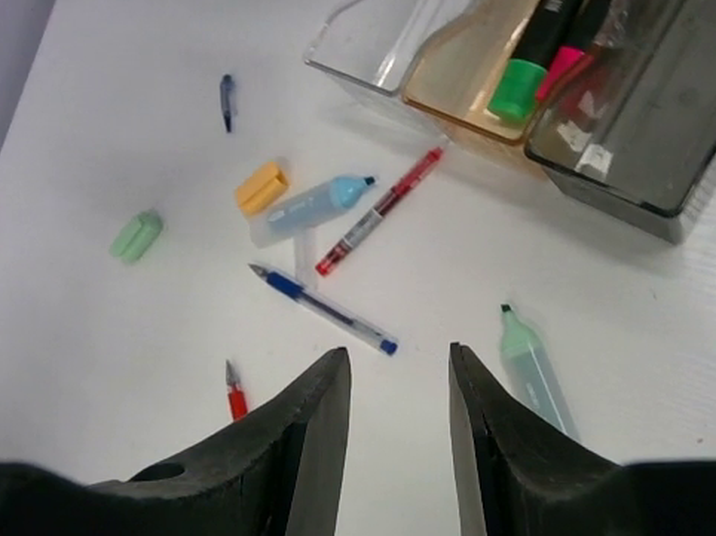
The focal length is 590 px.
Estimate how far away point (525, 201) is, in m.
0.345
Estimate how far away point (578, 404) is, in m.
0.309
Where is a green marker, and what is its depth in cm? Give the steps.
Location: (537, 385)
Edge pixels: (511, 380), (550, 365)
Apparent size = sqrt((550 - 511)^2 + (380 - 365)^2) = 42 px
Real size ≈ 2.3 cm
Distance = focal length * real size / apparent size = 590 * 2.3 / 42 = 32.3 cm
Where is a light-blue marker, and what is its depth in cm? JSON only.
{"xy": [334, 198], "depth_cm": 39.3}
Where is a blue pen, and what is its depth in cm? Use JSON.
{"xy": [275, 279], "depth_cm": 40.9}
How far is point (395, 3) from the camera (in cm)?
41.9
